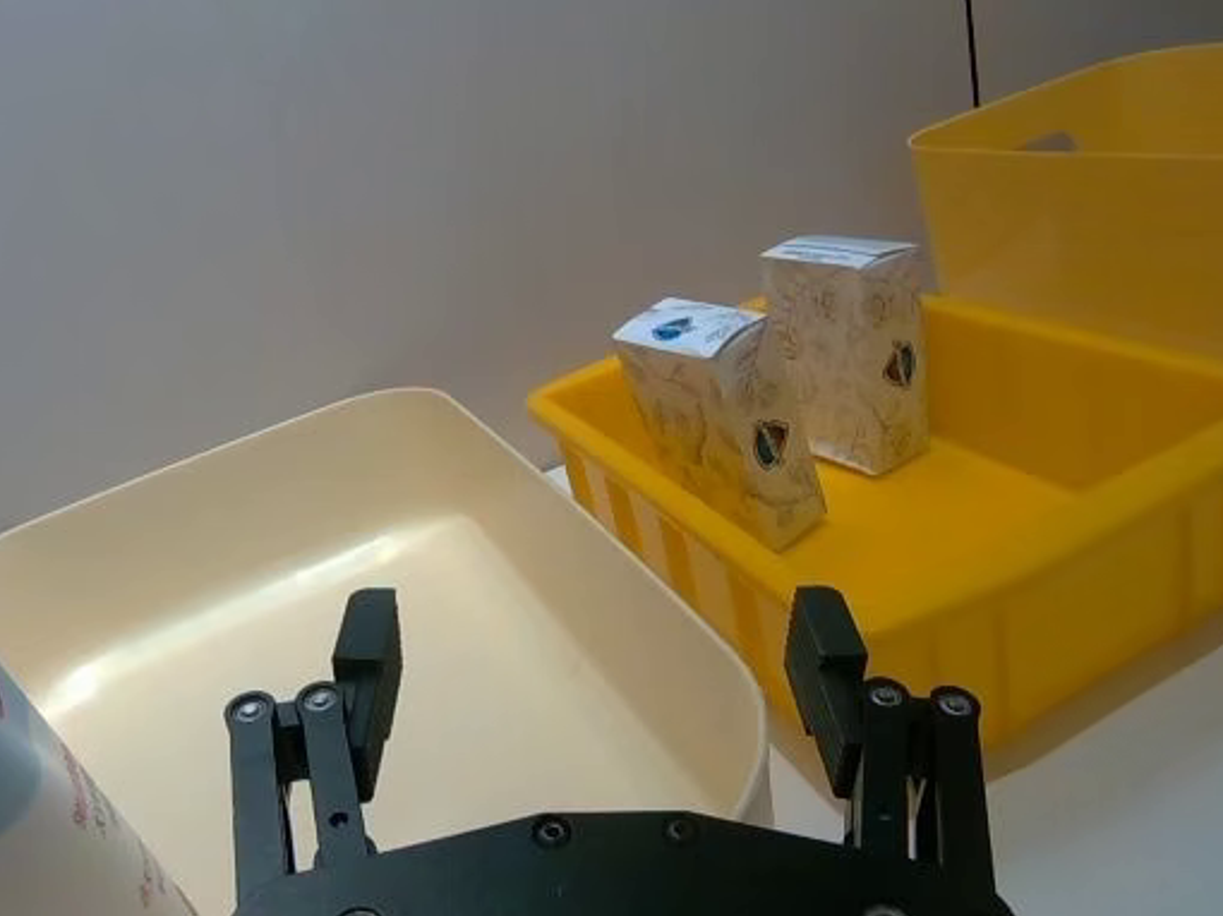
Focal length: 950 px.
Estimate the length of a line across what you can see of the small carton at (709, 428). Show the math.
Real span ≈ 6.1 cm
Opposite edges: (658, 448), (793, 397)
Span in pixels = √((793 - 658)² + (448 - 397)²) = 144 px
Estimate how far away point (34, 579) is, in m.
0.432
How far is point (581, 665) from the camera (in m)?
0.356
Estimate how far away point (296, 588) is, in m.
0.469
